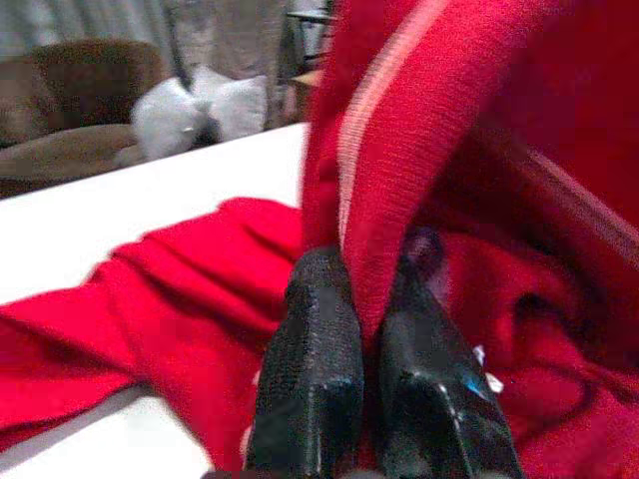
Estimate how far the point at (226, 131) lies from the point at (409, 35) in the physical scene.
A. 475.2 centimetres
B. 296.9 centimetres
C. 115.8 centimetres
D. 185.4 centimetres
C.
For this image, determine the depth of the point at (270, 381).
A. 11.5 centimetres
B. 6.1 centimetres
B.
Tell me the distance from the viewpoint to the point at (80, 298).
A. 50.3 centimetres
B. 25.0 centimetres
B.
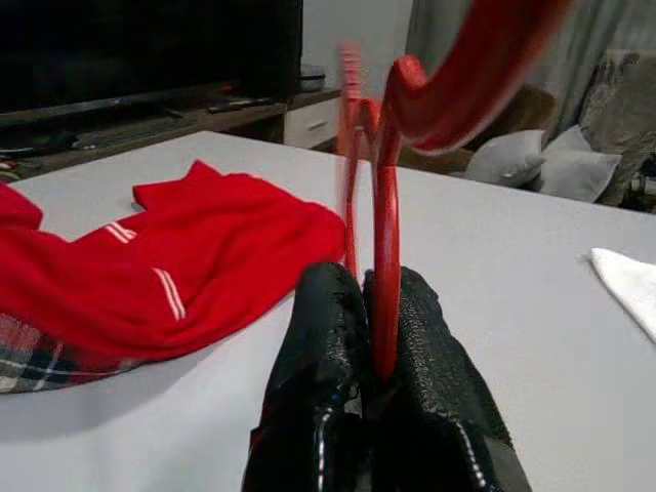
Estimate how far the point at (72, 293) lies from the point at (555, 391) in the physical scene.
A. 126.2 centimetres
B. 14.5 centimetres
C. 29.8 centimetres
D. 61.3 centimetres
C.
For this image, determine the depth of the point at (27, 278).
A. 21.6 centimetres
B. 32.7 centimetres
A.
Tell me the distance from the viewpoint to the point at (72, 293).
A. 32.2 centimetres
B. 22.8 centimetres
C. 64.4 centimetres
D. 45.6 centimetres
B.
